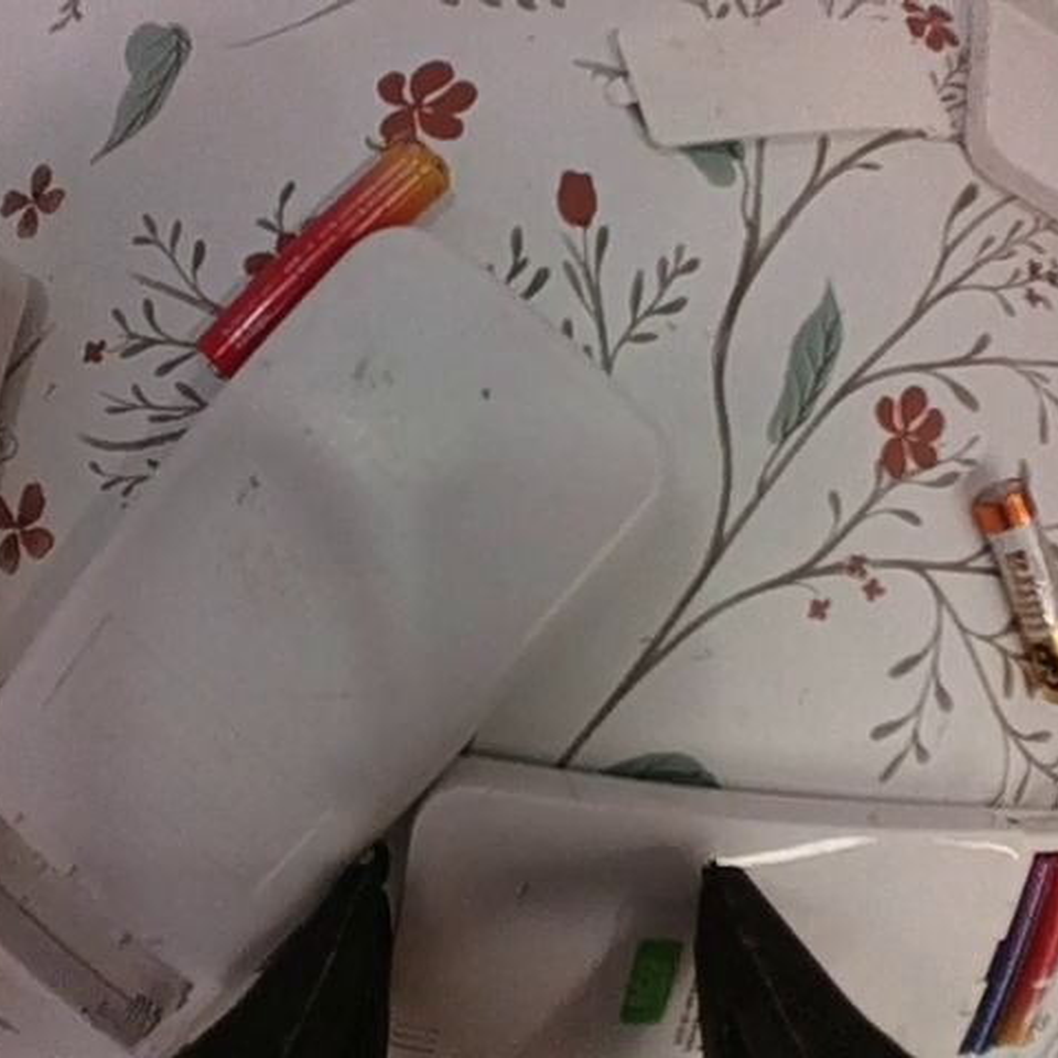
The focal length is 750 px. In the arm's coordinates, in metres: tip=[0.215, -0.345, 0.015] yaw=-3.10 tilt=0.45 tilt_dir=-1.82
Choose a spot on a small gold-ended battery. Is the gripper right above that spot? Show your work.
Small gold-ended battery: pixel (1006, 516)
Where the gripper would land: (545, 900)
Offset right in the image ≈ 0.078 m
Offset up in the image ≈ 0.052 m
Image right, in the arm's axes = (cos(yaw), sin(yaw)) = (cos(-3.10), sin(-3.10)) = (-0.999, -0.042)
Image up, in the arm's axes = (-sin(yaw), cos(yaw)) = (0.042, -0.999)
Move = offset right × image right + offset up × image up = 0.078 × (-0.999, -0.042) + 0.052 × (0.042, -0.999) = (-0.076, -0.055) m
Target = tip + move = (0.215, -0.345) + (-0.076, -0.055) = (0.139, -0.400) m
Length of the move = √((-0.076)² + (-0.055)²) = 0.094 m
Lined up (within 0.02 m)? 0.094 ≥ 0.02, so no
